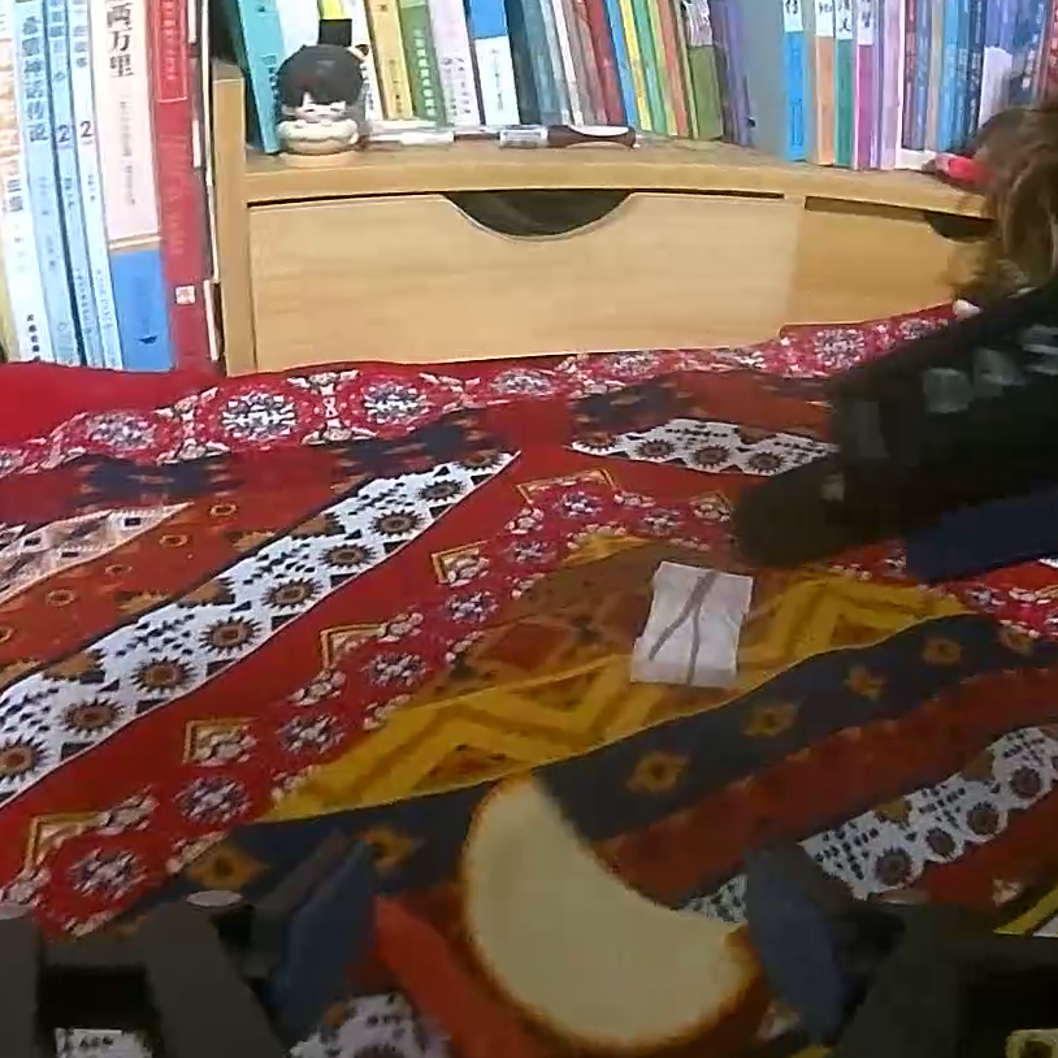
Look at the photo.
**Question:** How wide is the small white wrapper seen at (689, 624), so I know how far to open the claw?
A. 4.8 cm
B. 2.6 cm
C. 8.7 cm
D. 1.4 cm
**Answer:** B

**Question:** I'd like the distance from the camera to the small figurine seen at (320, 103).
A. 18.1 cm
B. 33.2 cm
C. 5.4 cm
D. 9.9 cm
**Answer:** B

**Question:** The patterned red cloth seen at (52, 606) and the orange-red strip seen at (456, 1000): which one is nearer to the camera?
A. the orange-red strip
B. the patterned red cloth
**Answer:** A

